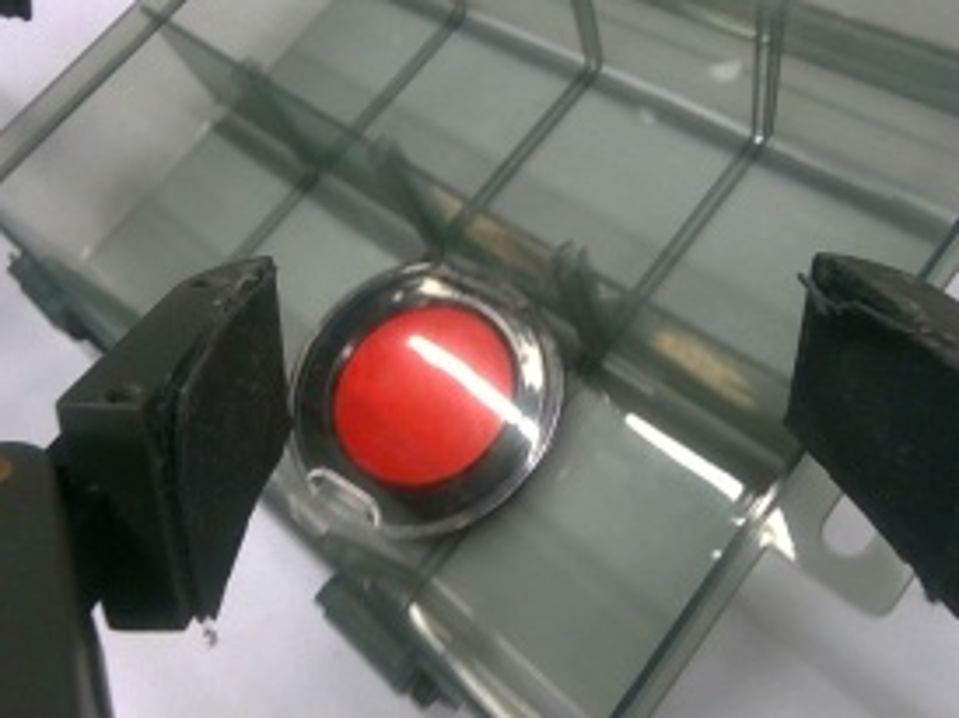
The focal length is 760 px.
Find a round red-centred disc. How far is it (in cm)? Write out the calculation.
Location: (421, 401)
Endpoints: (357, 463), (491, 329)
Apparent span = √((491 − 357)² + (463 − 329)²) = 190 px
Physical span ≈ 4.0 cm
Depth = focal length × physical span / apparent span = 760 × 4.0 / 190 = 16.0 cm
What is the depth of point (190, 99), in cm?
22.3
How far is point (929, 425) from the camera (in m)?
0.075
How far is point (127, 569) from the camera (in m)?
0.069
